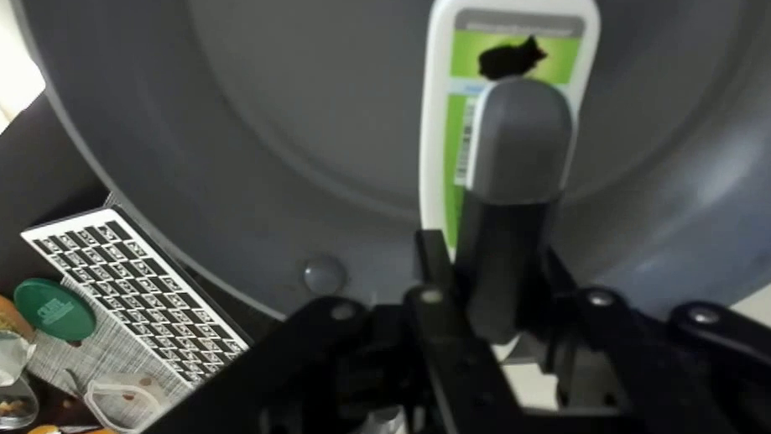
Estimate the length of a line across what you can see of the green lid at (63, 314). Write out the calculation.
Real size ~ 9.0 cm
Edge pixels: (16, 288), (93, 331)
Size in pixels = sqrt((93 - 16)**2 + (331 - 288)**2) = 88 px
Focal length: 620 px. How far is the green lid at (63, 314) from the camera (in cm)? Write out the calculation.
Distance from the camera = focal length * real size / size in pixels = 620 * 9.0 / 88 = 63.4 cm
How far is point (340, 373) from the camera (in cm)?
11.4
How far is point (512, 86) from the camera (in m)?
0.13
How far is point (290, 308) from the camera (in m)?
0.21
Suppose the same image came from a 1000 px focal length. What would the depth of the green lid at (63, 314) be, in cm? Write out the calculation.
Distance from the camera = focal length * real size / size in pixels = 1000 * 9.0 / 88 = 102.3 cm
